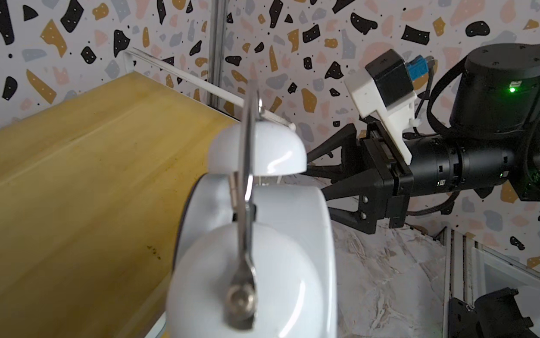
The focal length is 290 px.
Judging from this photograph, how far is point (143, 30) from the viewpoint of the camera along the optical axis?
57.4 cm

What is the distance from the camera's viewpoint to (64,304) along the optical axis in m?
0.144

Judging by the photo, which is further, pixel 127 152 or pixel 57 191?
pixel 127 152

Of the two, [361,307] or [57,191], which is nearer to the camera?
[57,191]

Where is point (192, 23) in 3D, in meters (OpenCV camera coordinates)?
(-0.181, -0.308, 0.696)

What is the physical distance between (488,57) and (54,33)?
53.6cm

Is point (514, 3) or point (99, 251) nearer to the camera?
point (99, 251)

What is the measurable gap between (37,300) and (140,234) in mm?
62

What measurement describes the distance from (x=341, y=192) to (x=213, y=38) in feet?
2.091

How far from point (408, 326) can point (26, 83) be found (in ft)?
2.461

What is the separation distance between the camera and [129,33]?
1.801 feet

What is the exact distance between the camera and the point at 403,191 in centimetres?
27.3

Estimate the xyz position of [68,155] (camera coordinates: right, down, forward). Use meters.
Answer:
(-0.158, -0.009, 0.221)

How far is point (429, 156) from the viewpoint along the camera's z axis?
0.291 metres

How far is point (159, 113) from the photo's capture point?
285mm

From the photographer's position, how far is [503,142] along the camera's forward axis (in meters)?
0.285

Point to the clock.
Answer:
[253, 290]

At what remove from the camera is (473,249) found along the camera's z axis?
2.433ft
